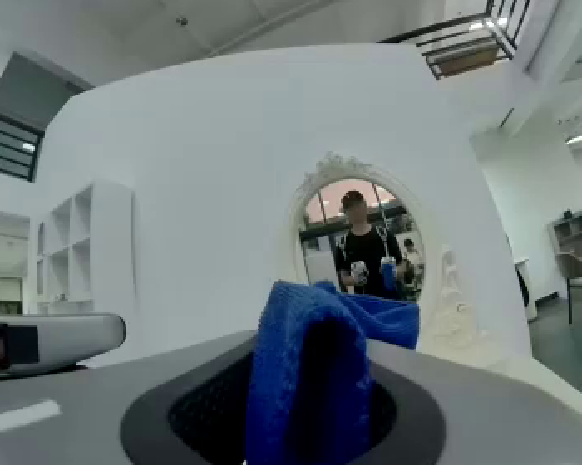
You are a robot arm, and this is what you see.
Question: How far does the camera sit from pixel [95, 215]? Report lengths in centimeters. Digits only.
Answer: 112.9

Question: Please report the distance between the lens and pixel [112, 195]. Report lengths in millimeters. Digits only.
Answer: 1239

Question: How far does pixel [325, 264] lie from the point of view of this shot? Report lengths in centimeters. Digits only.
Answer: 98.2

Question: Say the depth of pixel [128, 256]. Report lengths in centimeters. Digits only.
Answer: 127.5

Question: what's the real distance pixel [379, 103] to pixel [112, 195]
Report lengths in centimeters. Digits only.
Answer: 145.1

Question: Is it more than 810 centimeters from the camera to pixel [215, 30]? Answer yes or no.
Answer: no

